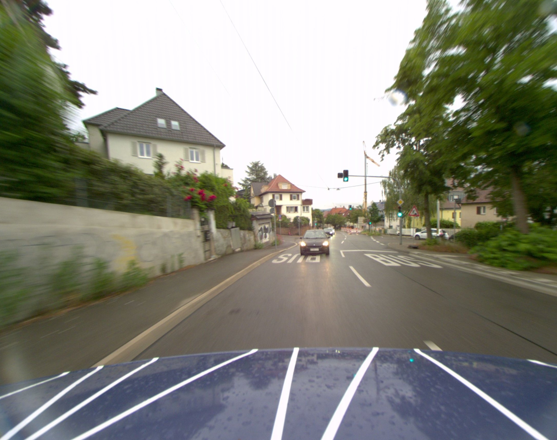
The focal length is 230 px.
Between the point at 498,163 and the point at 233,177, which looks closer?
the point at 498,163

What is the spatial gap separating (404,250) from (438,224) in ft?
69.5

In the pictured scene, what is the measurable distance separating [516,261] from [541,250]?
747mm

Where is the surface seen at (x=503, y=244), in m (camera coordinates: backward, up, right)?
(-7.56, -0.87, 7.89)

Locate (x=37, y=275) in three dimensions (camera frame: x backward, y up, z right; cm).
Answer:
(-435, -97, -411)

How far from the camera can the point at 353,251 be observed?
1473 cm

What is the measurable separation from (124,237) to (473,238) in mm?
20589

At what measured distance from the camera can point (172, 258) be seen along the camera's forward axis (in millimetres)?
8235

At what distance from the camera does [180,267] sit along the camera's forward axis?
28.0ft

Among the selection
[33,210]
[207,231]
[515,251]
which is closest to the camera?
[33,210]

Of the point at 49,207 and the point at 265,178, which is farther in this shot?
the point at 265,178

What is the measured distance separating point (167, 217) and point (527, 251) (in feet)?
38.6

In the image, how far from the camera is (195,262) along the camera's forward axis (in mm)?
9706

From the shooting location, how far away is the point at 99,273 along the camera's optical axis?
5.14 meters

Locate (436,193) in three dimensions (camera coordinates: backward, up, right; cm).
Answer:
(-1475, 173, 1047)

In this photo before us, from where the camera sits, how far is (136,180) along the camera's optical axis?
22.9ft

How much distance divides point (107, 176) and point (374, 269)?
28.1 ft

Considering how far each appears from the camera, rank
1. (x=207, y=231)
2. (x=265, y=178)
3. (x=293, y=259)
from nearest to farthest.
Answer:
(x=207, y=231) < (x=293, y=259) < (x=265, y=178)

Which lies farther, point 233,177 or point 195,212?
point 233,177

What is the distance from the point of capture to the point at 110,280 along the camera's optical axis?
5642 millimetres

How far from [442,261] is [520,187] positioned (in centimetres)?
383

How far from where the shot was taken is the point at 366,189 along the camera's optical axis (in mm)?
64150

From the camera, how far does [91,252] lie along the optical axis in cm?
542
